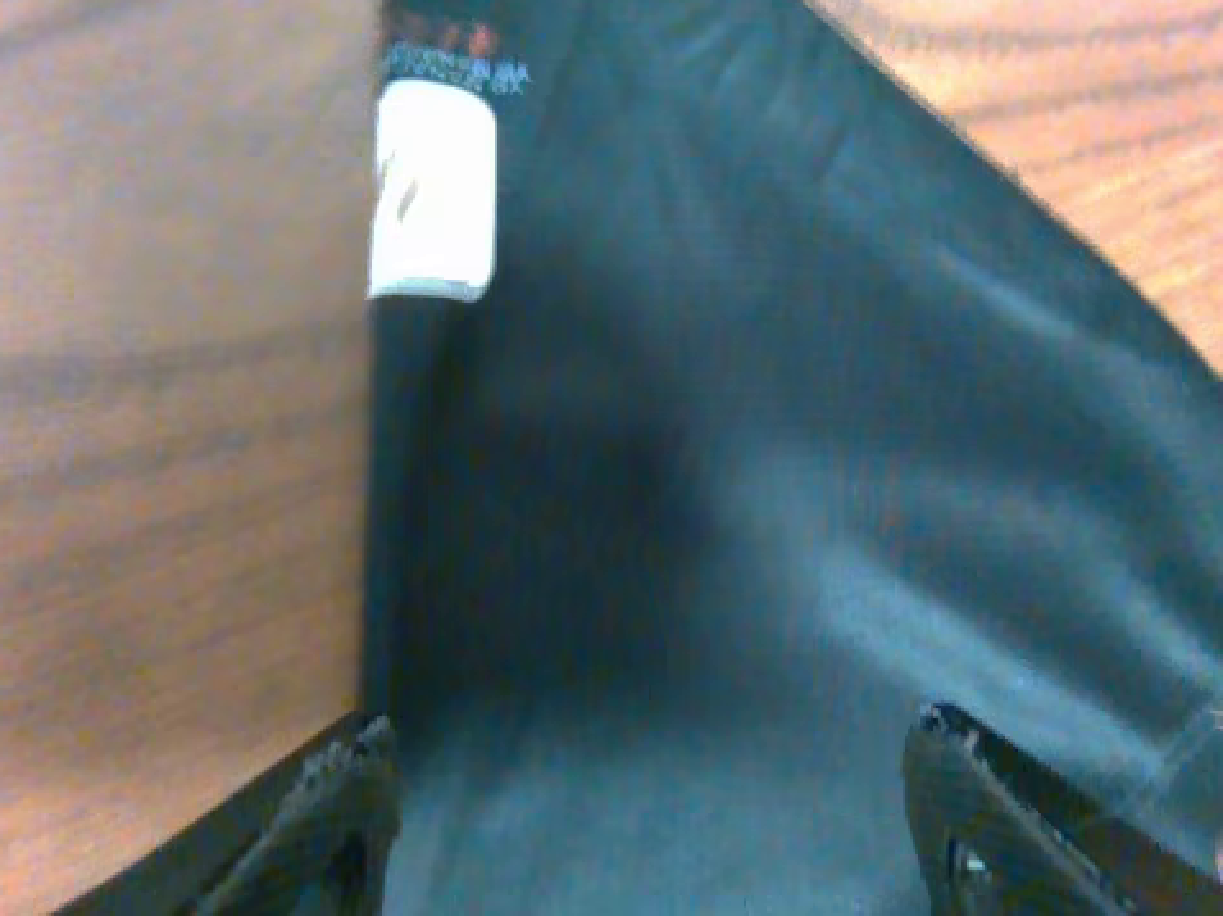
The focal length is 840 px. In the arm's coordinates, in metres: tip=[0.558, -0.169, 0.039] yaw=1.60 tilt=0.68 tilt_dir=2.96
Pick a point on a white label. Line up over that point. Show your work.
White label: at (437, 193)
Where the gripper would land: (602, 714)
Gap right in the picture ~ -0.032 m
Gap up in the picture ~ 0.088 m
Picture right, in the arm's axes = (cos(yaw), sin(yaw)) = (cos(1.60), sin(1.60)) = (-0.029, 1.000)
Picture up, in the arm's axes = (-sin(yaw), cos(yaw)) = (-1.000, -0.029)
Move = gap right * picture right + gap up * picture up = -0.032 * (-0.029, 1.000) + 0.088 * (-1.000, -0.029) = (-0.087, -0.035) m
New position = tip + move = (0.558, -0.169) + (-0.087, -0.035) = (0.471, -0.204) m
Distance to move = sqrt((-0.087)**2 + (-0.035)**2) = 0.094 m
Lined up before moving (within 0.02 m)? 0.094 >= 0.02, so no
